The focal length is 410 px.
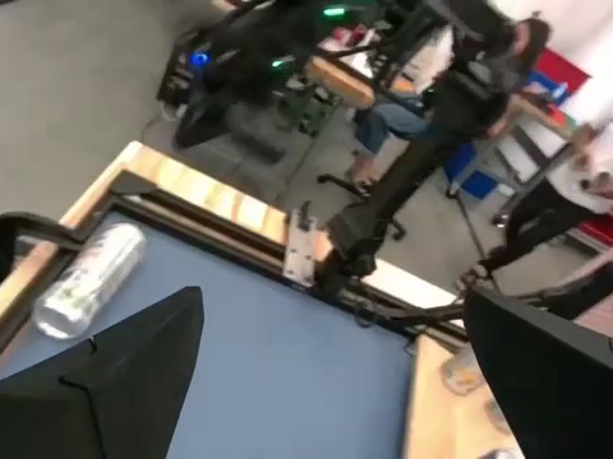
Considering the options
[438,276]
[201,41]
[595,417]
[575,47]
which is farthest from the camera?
[575,47]

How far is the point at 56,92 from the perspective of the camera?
195.4cm

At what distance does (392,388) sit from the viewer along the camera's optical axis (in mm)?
689

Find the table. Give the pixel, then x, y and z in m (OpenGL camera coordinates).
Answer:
(267, 344), at (-0.058, -0.171, -0.610)

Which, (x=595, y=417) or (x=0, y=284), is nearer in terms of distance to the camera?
(x=595, y=417)

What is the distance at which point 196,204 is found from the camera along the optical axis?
0.700 m

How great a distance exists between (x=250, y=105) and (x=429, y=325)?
0.490 m

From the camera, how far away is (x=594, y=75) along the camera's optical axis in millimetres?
2988

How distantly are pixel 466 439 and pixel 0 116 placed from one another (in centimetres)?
198.2

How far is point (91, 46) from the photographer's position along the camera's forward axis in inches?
94.75

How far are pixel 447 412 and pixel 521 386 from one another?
0.558m

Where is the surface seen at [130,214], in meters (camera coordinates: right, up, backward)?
(-0.269, 0.023, -0.625)

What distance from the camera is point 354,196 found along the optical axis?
254.9 centimetres

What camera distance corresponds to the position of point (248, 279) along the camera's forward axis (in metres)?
0.686

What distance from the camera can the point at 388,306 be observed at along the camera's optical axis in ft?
2.405

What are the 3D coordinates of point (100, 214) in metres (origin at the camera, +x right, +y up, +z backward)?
(-0.292, 0.021, -0.576)

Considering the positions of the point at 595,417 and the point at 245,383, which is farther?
the point at 245,383

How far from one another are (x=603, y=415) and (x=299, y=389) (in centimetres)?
55.8
